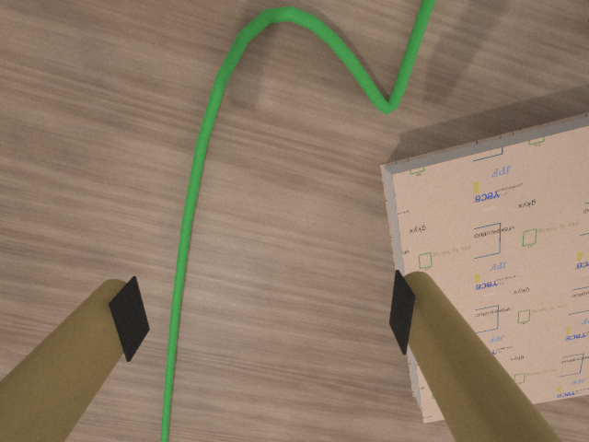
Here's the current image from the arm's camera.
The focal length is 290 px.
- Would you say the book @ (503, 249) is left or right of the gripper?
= right
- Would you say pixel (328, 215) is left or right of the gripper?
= right
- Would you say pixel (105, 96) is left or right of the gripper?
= left
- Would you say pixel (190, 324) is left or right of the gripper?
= left
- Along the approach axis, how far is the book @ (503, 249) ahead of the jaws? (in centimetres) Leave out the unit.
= 6.7
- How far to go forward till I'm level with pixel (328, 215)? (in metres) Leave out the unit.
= 0.090
